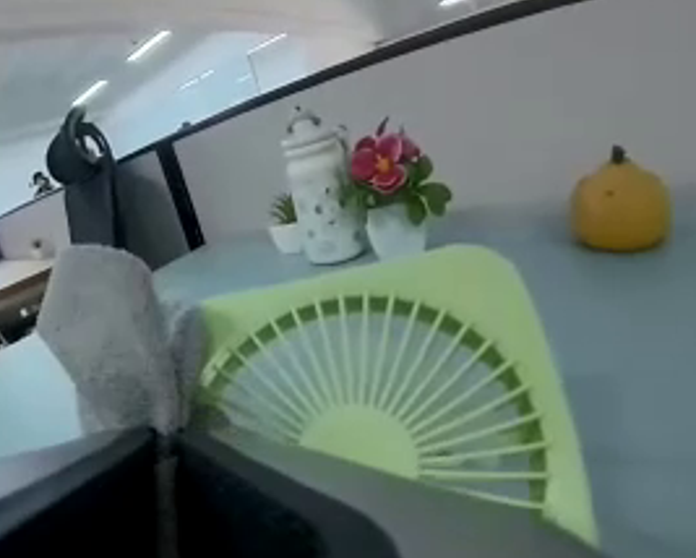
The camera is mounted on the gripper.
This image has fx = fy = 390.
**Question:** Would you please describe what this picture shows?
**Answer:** A dark gripper with a grey cloth at its tip is in front of a light green plastic object with radiating spokes, on a blue-grey table with potted plants, a spotted white container and a yellow-orange pumpkin-like object.

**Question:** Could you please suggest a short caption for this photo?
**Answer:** Gripper at a decorated tabletop

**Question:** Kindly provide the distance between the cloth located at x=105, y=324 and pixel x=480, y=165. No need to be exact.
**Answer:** 0.54m

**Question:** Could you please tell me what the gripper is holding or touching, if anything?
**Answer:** A grey cloth

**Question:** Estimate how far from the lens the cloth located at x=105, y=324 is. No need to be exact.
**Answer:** 0.10m

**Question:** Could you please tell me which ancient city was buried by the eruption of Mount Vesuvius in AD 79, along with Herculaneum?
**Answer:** Pompeii

